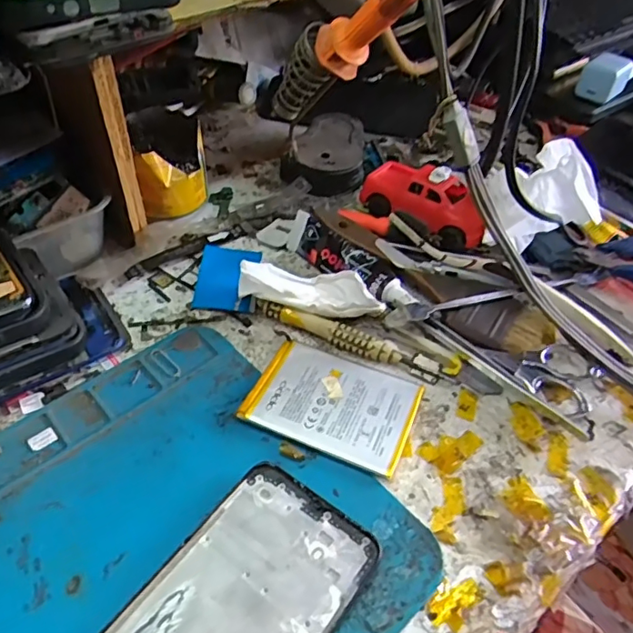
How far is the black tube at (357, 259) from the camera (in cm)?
37.0
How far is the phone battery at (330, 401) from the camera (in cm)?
30.3
